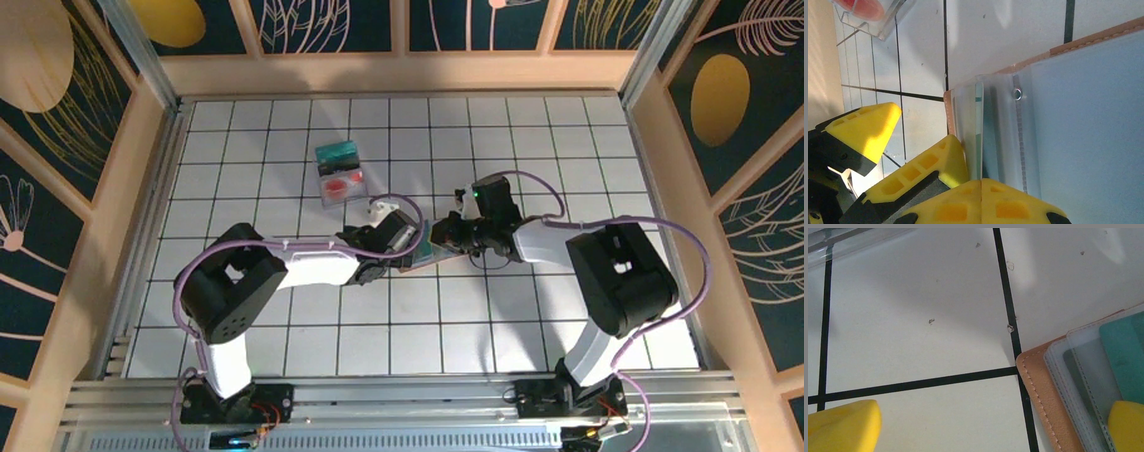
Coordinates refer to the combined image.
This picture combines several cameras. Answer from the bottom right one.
Determine the lateral and vertical displacement of the end effector required to align it with the card holder at pixel 1040,391 in the gripper's own frame. Give it in cm.
Right 2.0 centimeters, up 0.0 centimeters
How much does the wrist need to advance for the fingertips to be even with the card holder at pixel 1040,391? Give it in cm.
1.2 centimeters
